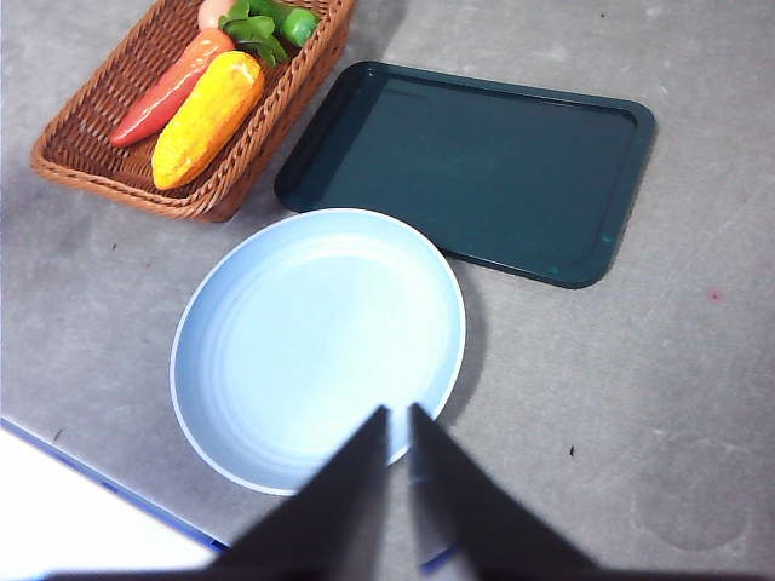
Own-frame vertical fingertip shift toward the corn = up
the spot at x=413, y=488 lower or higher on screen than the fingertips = lower
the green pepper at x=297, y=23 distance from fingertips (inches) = 16.2
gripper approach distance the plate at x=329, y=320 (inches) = 9.6
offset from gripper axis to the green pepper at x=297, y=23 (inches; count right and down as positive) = -3.2, -4.4
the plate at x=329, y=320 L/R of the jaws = left
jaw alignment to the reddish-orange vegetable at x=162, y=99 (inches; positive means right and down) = -7.9, -2.1
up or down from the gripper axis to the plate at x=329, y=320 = down
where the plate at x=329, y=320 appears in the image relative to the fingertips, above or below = above
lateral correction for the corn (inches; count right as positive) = -5.3
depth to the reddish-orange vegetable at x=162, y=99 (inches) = 18.6
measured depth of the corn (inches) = 17.3
